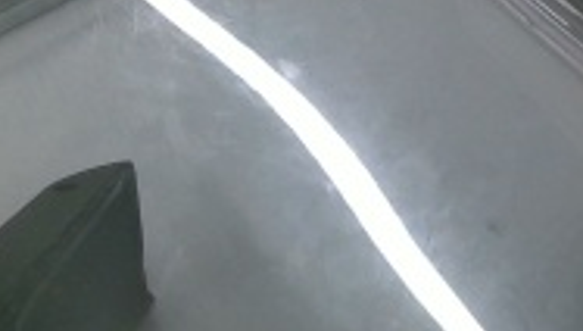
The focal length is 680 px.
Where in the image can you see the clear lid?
(341, 98)

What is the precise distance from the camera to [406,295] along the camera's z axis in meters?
0.105

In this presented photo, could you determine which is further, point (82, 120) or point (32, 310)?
point (82, 120)

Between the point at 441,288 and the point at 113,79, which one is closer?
the point at 441,288

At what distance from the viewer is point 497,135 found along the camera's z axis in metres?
0.117

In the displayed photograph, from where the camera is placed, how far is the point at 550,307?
10.2 centimetres

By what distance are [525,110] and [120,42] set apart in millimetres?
76

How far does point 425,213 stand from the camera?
0.111m

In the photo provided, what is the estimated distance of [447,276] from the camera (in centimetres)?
10.6

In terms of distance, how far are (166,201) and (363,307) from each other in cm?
3.7

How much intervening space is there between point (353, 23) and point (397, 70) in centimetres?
1.4

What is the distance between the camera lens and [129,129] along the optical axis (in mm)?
121

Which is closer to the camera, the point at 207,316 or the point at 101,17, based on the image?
the point at 207,316

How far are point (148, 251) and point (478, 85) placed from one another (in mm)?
65

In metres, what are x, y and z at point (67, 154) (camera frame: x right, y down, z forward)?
(-0.038, -0.002, 0.119)

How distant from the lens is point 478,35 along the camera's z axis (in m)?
0.127

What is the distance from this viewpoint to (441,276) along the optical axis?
0.347 ft

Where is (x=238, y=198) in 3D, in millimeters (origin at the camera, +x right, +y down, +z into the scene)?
(-8, 5, 113)
